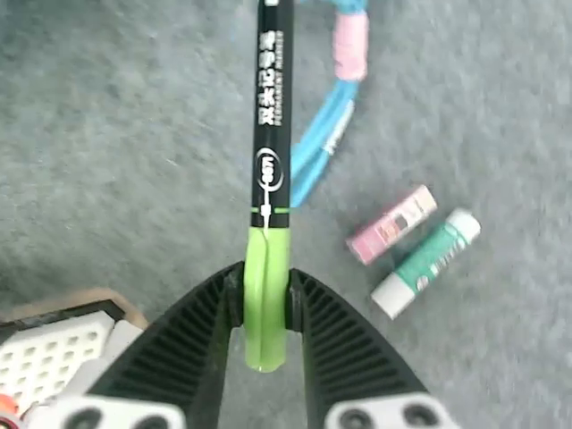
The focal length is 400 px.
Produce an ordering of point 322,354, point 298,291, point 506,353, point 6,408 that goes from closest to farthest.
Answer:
point 322,354 → point 298,291 → point 6,408 → point 506,353

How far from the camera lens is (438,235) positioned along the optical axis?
0.264m

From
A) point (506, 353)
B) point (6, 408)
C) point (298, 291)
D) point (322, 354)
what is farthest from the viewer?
point (506, 353)

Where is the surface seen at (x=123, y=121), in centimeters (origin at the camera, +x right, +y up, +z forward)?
(-9.1, 5.0, 21.6)

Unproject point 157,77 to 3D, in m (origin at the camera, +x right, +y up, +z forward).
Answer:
(-0.073, 0.073, 0.216)

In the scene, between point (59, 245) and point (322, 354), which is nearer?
point (322, 354)

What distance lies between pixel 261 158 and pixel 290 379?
7.55 inches

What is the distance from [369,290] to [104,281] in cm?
16.4

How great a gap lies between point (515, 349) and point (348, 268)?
6.16 inches

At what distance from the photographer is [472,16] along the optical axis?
9.86 inches

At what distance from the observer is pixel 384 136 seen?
252mm

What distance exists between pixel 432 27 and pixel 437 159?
0.263 feet

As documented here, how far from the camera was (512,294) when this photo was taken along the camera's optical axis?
0.976ft

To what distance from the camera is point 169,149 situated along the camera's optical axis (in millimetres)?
224

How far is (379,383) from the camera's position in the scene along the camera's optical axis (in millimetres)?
83

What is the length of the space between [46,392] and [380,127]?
0.797 feet

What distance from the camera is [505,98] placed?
266 millimetres

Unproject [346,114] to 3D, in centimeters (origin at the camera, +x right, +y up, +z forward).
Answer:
(2.9, 5.6, 22.6)

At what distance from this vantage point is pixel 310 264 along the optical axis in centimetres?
25.6

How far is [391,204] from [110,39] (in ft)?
0.608

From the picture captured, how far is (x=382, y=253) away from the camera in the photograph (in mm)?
266

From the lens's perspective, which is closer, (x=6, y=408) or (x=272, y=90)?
(x=272, y=90)

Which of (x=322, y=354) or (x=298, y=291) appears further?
(x=298, y=291)
